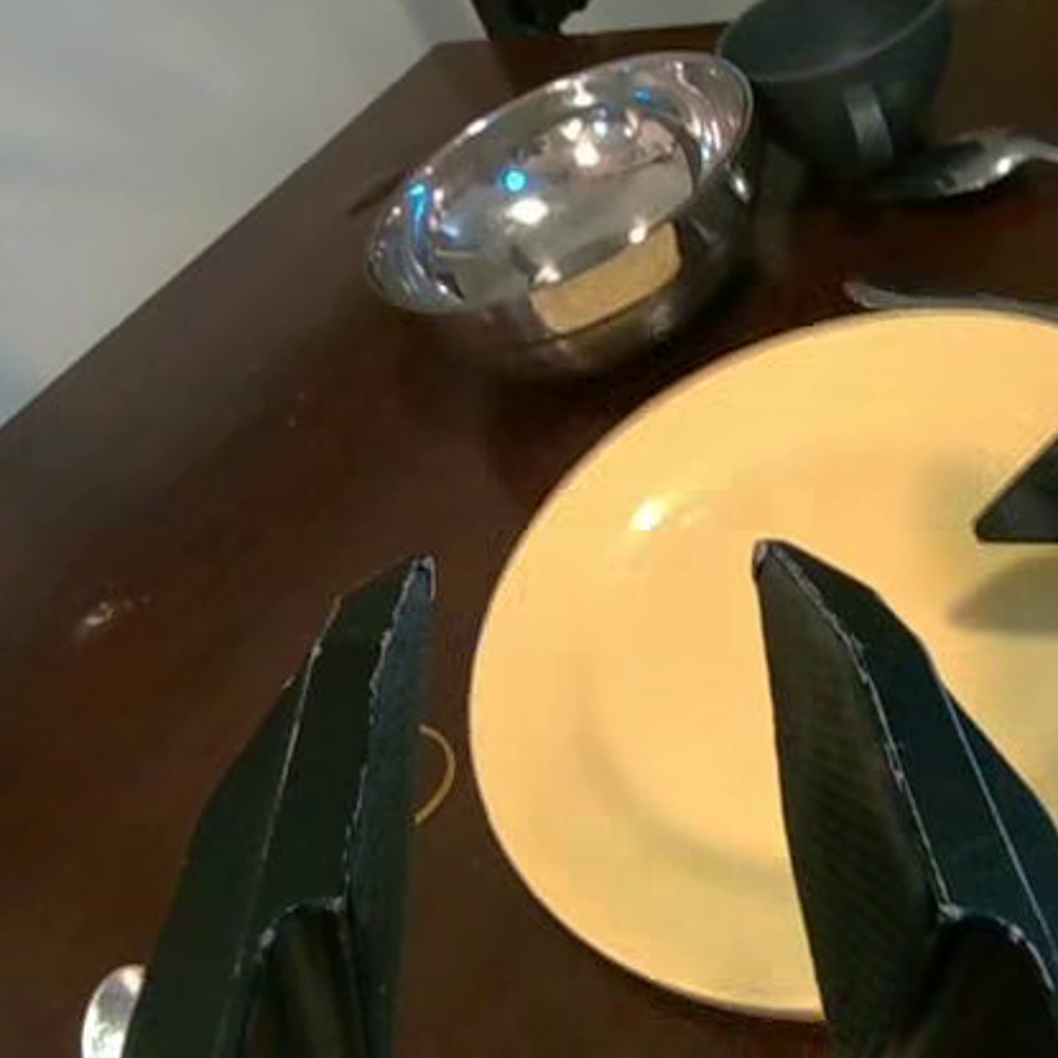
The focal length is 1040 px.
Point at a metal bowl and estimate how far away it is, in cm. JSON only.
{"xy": [579, 220], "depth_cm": 43.7}
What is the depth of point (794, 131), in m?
0.408
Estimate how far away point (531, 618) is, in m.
0.317
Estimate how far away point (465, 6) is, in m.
1.021
